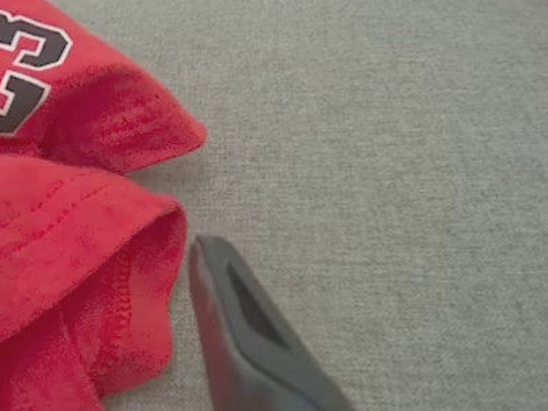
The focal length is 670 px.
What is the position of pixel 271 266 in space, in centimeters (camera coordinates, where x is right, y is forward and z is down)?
(-0.1, 18.0, 1.6)

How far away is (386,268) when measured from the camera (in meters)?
0.183

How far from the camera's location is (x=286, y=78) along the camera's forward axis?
0.825 ft

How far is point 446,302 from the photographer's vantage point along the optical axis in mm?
176

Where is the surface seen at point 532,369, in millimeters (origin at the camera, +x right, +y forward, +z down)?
(55, 164, 36)

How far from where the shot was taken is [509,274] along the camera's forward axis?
0.605 ft

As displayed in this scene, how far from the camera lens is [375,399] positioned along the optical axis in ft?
0.505

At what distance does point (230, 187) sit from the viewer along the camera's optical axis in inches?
7.98

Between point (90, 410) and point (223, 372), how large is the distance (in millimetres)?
56

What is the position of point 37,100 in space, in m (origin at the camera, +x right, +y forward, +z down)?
(-0.057, 0.157, -0.026)

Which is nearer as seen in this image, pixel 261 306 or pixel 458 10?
pixel 261 306

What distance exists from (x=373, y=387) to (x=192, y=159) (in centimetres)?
9.0

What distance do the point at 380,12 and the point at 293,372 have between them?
0.232 meters

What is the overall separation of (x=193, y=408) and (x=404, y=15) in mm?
200

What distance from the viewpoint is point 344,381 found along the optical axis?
156mm

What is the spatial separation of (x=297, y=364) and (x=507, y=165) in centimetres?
14.5

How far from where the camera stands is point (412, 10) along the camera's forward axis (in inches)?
11.68

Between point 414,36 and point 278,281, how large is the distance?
0.140m

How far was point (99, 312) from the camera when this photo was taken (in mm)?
144
